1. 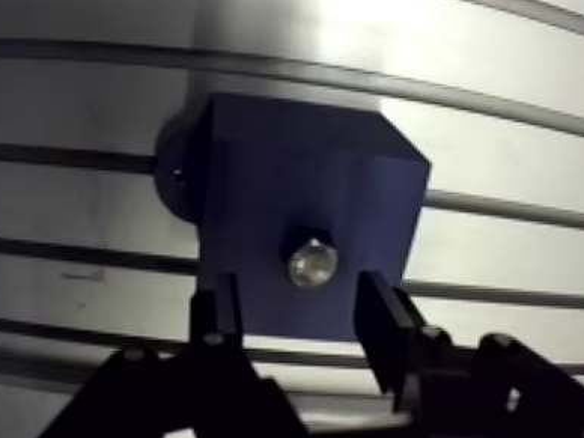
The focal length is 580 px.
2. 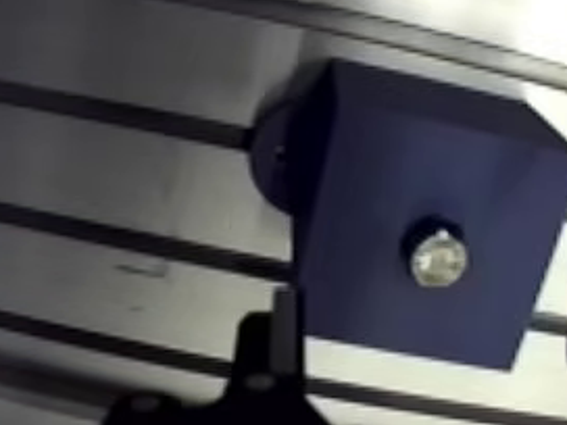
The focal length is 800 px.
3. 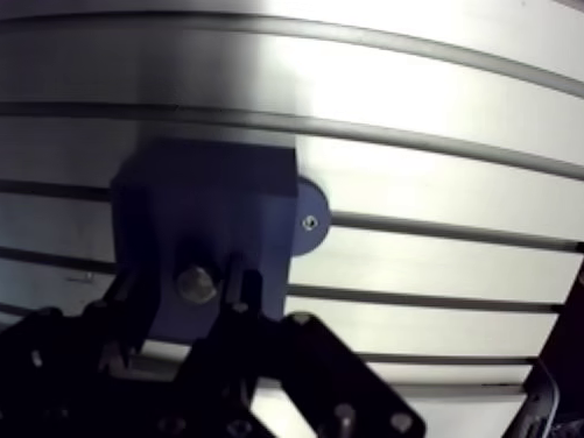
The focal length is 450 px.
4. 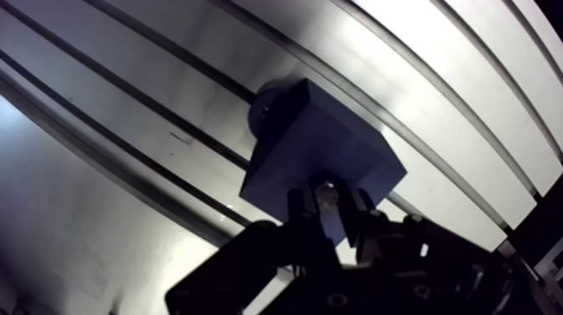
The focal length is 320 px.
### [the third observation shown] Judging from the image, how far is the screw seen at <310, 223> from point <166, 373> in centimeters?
15.4 centimeters

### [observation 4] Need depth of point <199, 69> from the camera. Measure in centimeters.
23.9 centimeters

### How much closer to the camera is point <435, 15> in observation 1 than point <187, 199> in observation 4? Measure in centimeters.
5.0 centimeters

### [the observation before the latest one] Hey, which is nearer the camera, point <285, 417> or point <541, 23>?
point <541, 23>

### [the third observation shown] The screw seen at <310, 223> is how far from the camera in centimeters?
23.9 centimeters

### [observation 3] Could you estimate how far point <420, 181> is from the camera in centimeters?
23.8 centimeters

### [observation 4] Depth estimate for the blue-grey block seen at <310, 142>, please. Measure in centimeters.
17.6 centimeters

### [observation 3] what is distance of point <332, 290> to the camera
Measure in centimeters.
27.5 centimeters

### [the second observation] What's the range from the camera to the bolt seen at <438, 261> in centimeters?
22.5 centimeters

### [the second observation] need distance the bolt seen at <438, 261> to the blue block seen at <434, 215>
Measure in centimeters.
1.3 centimeters

